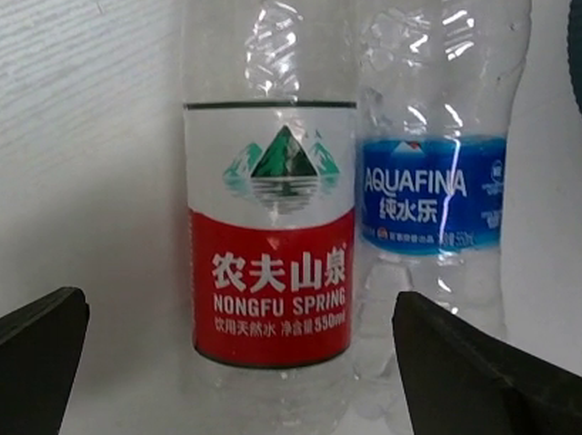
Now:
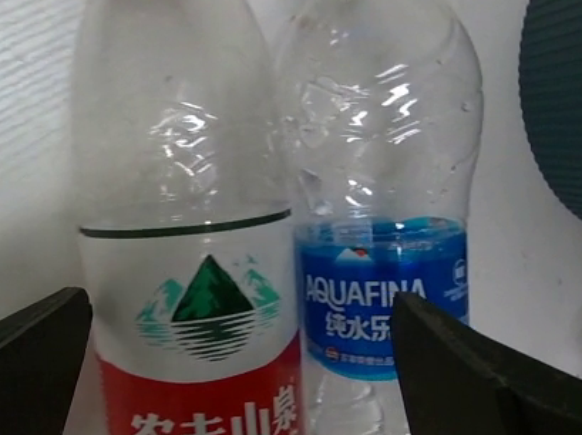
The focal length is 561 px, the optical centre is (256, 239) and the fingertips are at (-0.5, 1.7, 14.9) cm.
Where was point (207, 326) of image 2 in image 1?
[278, 183]
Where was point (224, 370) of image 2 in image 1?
[289, 222]
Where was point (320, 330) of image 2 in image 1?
[375, 214]
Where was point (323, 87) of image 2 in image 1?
[392, 17]
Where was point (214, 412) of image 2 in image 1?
[277, 256]
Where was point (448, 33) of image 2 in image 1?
out of view
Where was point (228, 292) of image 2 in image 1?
[298, 158]
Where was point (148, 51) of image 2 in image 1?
out of view
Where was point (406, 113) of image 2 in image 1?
[462, 28]
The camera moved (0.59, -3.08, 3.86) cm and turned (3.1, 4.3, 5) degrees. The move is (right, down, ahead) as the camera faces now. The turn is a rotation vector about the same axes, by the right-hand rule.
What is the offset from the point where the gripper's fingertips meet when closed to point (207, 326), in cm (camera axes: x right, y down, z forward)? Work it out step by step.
In image 1: (278, 183)
Lens distortion: small
Corrected for the turn = (278, 183) rotated by (-3.1, -4.3, -5) degrees = (232, 214)
Disparity in y = 214 - 326 = -112 px
Pixels from centre = 214 - 239 = -25 px
Depth = (focal length * move down - pixels from centre * move ahead) / disparity = (561 * (-3.08) - (-25) * 3.86) / (-112) = (-1727.88 - (-96.5)) / (-112) = -1631.38 / (-112) = 14.6 cm
Right of the camera = (x - centre x) * depth / focal length = (207 - 256) * 14.6 / 561 = -1.3 cm
Down from the camera = (y - centre y) * depth / focal length = (326 - 239) * 14.6 / 561 = 2.3 cm
From the fingertips = (right, down, depth) - fingertips = (-1.3, 2.3, 14.6) - (-0.5, 1.7, 14.9) = (-0.8, 0.6, -0.3) cm
If I closed now, would that point be between the fingertips? yes
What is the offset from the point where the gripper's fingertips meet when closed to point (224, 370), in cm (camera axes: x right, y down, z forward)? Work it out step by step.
In image 1: (289, 222)
Lens distortion: small
Corrected for the turn = (289, 222) rotated by (-3.1, -4.3, -5) degrees = (247, 251)
Disparity in y = 251 - 370 = -119 px
Pixels from centre = 251 - 239 = 12 px
Depth = (focal length * move down - pixels from centre * move ahead) / disparity = (561 * (-3.08) - 12 * 3.86) / (-119) = (-1727.88 - 46.32) / (-119) = -1774.2 / (-119) = 14.9 cm
Right of the camera = (x - centre x) * depth / focal length = (224 - 256) * 14.9 / 561 = -0.8 cm
Down from the camera = (y - centre y) * depth / focal length = (370 - 239) * 14.9 / 561 = 3.5 cm
From the fingertips = (right, down, depth) - fingertips = (-0.8, 3.5, 14.9) - (-0.5, 1.7, 14.9) = (-0.3, 1.8, 0.0) cm
If I closed now, would that point be between the fingertips? maybe
